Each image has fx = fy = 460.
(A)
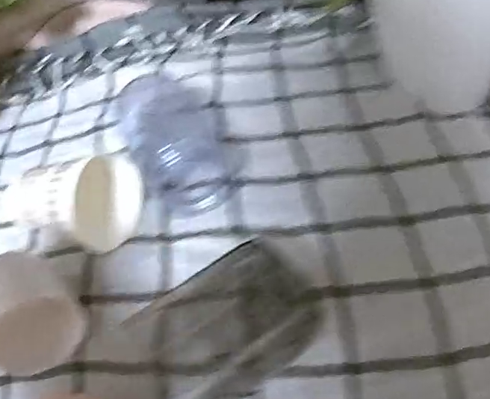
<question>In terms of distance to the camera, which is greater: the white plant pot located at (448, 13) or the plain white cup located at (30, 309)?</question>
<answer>Between the white plant pot located at (448, 13) and the plain white cup located at (30, 309), the object deeper in the scene is the white plant pot.</answer>
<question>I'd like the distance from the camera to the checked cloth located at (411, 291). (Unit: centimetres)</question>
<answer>The depth of the checked cloth located at (411, 291) is 27.8 centimetres.</answer>
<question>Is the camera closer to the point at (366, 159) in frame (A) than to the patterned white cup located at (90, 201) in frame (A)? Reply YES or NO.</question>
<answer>NO.</answer>
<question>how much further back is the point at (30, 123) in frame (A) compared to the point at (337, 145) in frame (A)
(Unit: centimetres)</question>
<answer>The depth of the point at (30, 123) in frame (A) exceeds that of the point at (337, 145) in frame (A) by 11.6 centimetres.</answer>
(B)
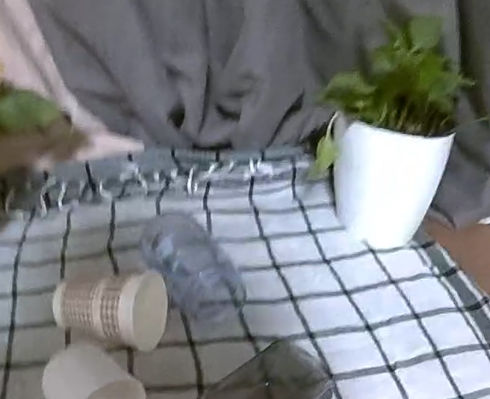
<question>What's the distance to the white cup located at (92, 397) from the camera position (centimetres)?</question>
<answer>Relative to the camera, the white cup located at (92, 397) sits at a depth of 28.8 centimetres.</answer>
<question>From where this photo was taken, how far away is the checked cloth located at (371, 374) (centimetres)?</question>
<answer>The camera is separated from the checked cloth located at (371, 374) by 38.5 centimetres.</answer>
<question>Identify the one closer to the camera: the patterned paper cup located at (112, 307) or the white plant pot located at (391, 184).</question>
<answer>Of the patterned paper cup located at (112, 307) and the white plant pot located at (391, 184), the one in front from the camera's view is the patterned paper cup.</answer>
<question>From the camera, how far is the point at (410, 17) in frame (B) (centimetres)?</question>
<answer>The point at (410, 17) in frame (B) appears at a camera distance of 52.2 centimetres.</answer>
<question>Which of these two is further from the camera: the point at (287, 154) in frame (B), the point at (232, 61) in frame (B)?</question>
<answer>Seen from the camera, of the point at (287, 154) in frame (B) and the point at (232, 61) in frame (B) the further one is the point at (287, 154) in frame (B).</answer>
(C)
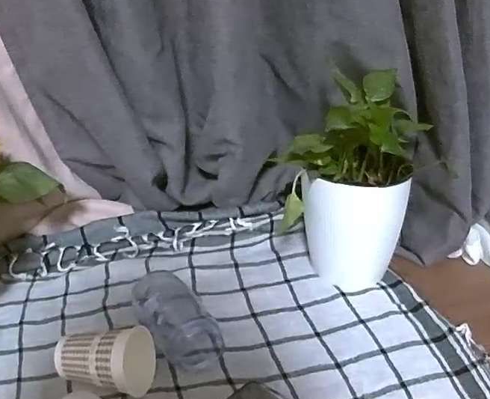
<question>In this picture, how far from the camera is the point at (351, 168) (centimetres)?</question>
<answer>From the viewpoint of this photo, the point at (351, 168) is 56.4 centimetres away.</answer>
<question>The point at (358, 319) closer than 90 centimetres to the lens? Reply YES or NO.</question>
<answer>YES.</answer>
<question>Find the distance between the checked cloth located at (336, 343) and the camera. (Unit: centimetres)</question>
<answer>From the lens, the checked cloth located at (336, 343) is about 50.3 centimetres away.</answer>
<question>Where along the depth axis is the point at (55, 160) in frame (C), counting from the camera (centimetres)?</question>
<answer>The camera is separated from the point at (55, 160) in frame (C) by 69.2 centimetres.</answer>
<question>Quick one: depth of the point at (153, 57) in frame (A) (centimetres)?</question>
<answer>Measured from the camera, the point at (153, 57) in frame (A) is 51.7 centimetres away.</answer>
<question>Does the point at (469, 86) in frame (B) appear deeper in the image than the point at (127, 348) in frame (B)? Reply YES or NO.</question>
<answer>YES.</answer>
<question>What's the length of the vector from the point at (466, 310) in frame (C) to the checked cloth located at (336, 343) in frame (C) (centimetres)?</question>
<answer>The actual distance between the point at (466, 310) in frame (C) and the checked cloth located at (336, 343) in frame (C) is close to 20.1 centimetres.</answer>
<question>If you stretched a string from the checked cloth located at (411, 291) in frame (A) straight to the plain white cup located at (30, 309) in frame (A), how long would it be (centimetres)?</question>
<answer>distance from the checked cloth located at (411, 291) in frame (A) to the plain white cup located at (30, 309) in frame (A) is roughly 23.7 centimetres</answer>
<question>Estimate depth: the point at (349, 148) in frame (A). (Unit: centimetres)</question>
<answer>In camera coordinates, the point at (349, 148) in frame (A) has a depth of 37.3 centimetres.</answer>
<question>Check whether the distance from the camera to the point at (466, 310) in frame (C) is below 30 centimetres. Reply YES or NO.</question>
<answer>NO.</answer>
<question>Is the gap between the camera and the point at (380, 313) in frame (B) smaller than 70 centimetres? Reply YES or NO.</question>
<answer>YES.</answer>
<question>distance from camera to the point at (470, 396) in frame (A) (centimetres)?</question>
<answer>The image puts the point at (470, 396) in frame (A) at a depth of 22.6 centimetres.</answer>
